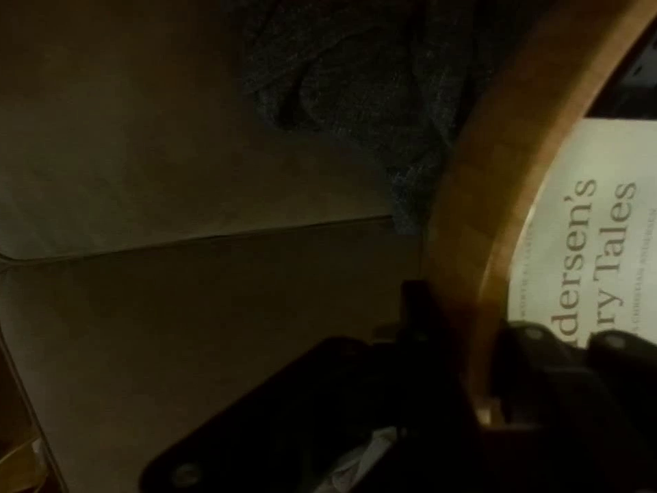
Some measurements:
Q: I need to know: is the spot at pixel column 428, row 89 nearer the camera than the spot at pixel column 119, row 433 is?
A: Yes.
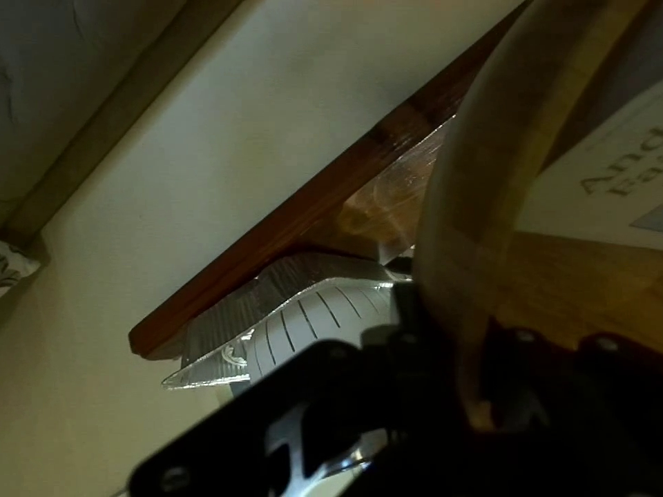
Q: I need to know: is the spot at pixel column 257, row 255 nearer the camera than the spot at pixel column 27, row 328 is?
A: Yes.
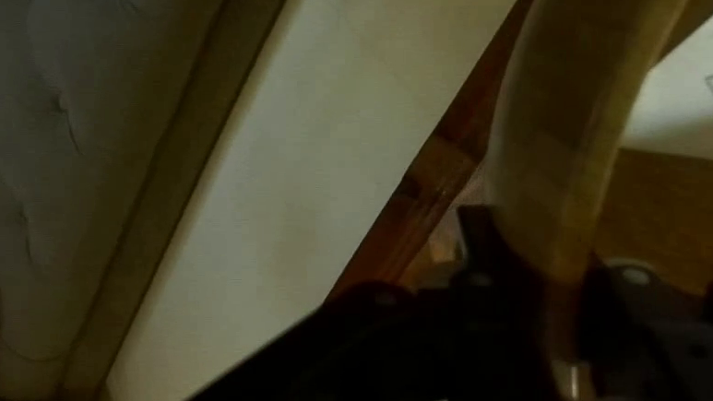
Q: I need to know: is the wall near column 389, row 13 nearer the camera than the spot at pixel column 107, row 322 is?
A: Yes.
